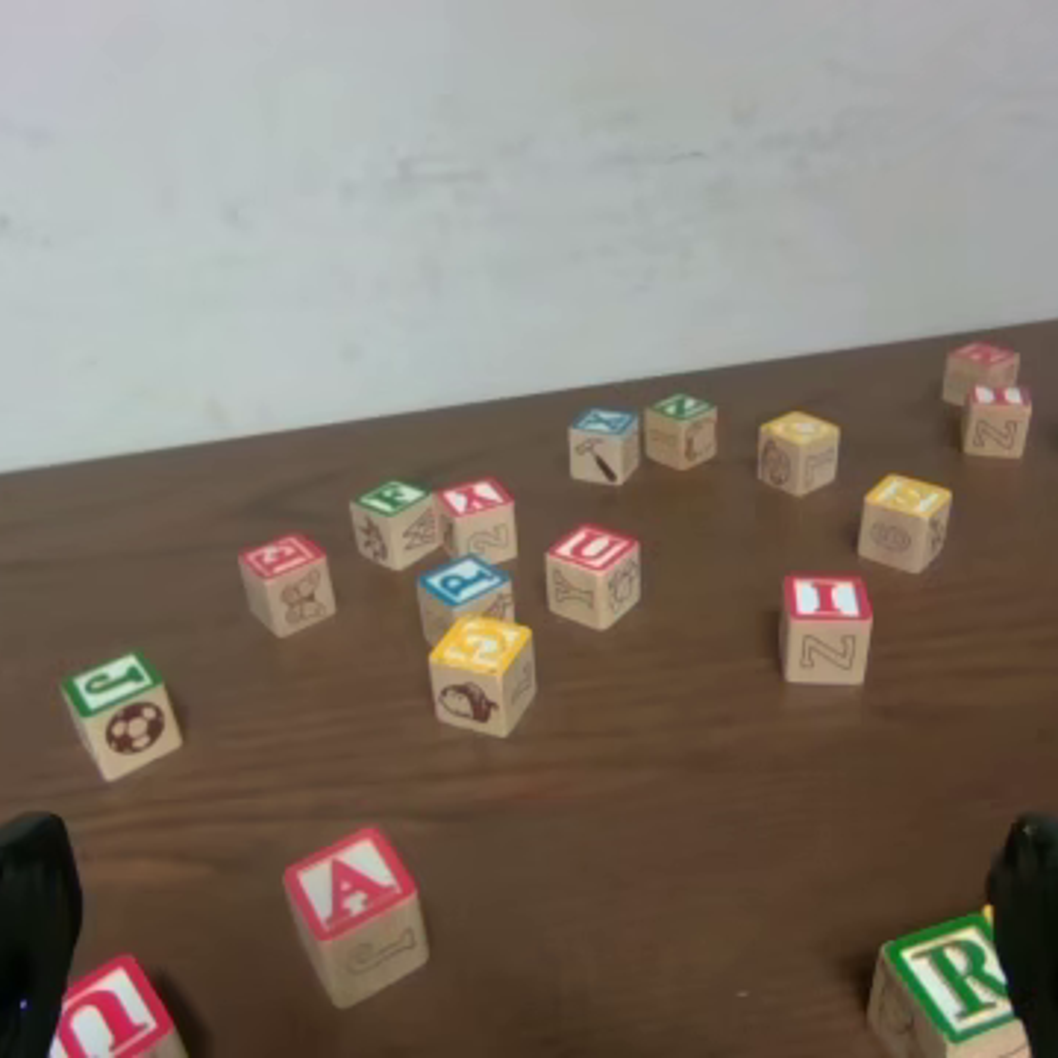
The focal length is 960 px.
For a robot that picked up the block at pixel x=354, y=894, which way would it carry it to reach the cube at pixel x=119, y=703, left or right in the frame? left
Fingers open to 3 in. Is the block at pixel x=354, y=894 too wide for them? no
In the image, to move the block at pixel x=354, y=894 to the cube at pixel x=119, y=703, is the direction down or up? up
